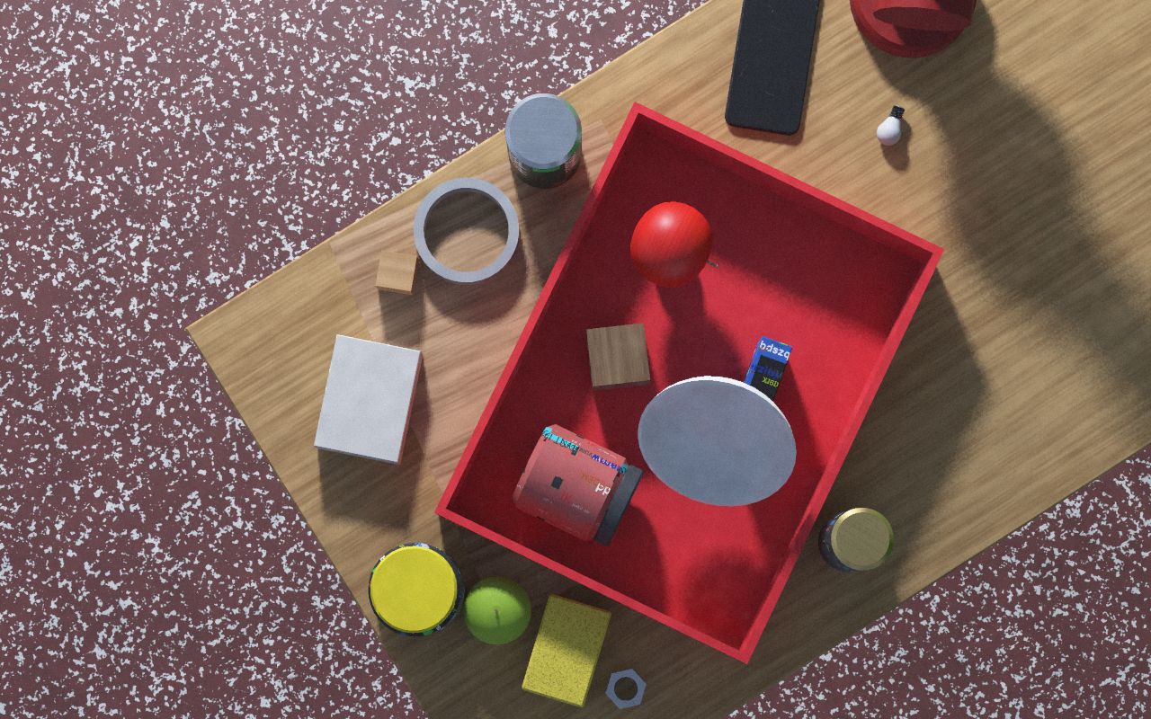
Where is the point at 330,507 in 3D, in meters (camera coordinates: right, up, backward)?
(-0.219, -0.132, -2.469)

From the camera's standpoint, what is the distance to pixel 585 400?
2.474 metres

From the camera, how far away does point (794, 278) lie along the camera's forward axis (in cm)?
248.3

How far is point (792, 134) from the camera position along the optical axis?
2.493 metres

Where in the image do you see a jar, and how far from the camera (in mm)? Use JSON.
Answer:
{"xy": [576, 485], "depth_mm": 2386}

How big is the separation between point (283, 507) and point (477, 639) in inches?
37.92

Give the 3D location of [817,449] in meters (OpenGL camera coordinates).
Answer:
(0.216, -0.081, -2.470)

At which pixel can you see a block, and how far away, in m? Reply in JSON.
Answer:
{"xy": [618, 357], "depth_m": 2.426}

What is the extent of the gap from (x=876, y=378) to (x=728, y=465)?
5.85 inches

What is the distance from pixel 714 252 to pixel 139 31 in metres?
1.198

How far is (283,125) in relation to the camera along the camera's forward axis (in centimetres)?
342.2

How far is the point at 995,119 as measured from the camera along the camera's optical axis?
249.9 cm

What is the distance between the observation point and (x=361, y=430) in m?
2.437

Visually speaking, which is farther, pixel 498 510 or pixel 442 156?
pixel 442 156

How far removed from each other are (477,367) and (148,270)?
103.2cm

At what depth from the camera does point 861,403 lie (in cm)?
241.2

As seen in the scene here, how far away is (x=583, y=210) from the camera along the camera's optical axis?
241.6 cm

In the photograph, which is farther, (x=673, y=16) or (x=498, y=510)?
(x=673, y=16)
